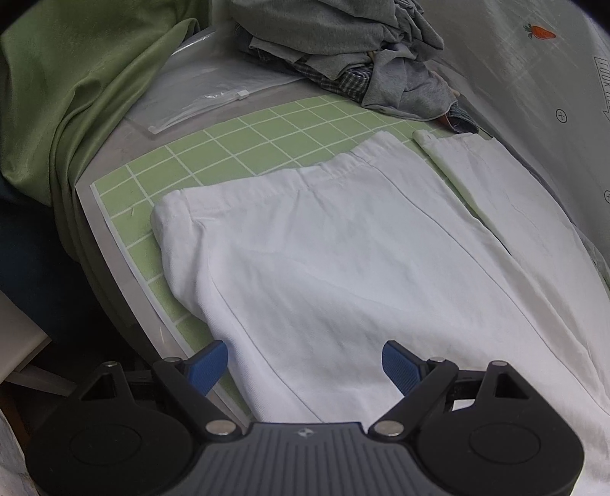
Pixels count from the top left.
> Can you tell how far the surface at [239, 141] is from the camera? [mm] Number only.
275
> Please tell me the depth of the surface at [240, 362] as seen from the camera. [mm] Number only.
149
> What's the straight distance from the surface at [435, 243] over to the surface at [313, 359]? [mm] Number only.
167
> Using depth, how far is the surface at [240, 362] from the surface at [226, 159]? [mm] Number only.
198
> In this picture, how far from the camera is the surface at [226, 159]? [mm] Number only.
258
